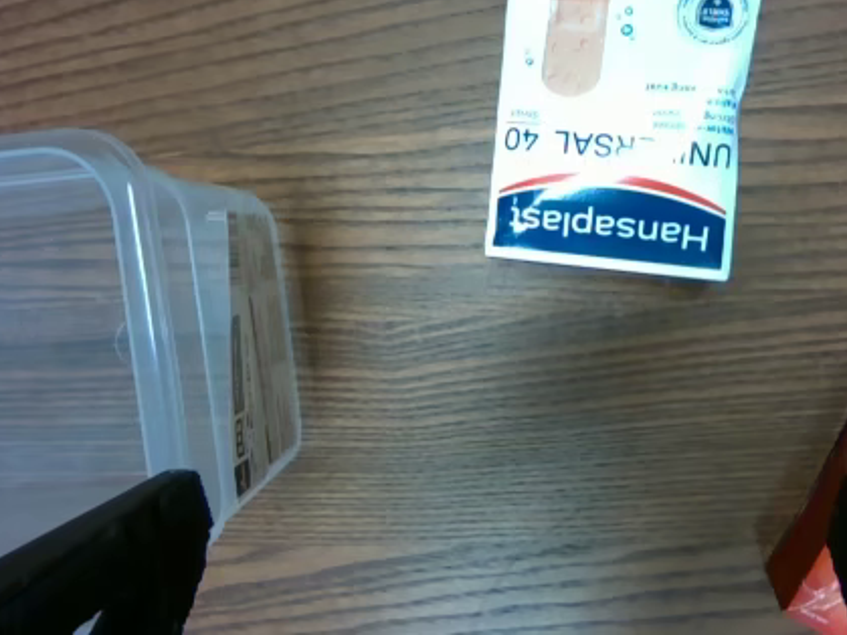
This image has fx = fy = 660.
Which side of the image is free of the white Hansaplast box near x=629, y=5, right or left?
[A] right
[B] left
[B] left
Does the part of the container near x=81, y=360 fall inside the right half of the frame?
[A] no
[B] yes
[A] no
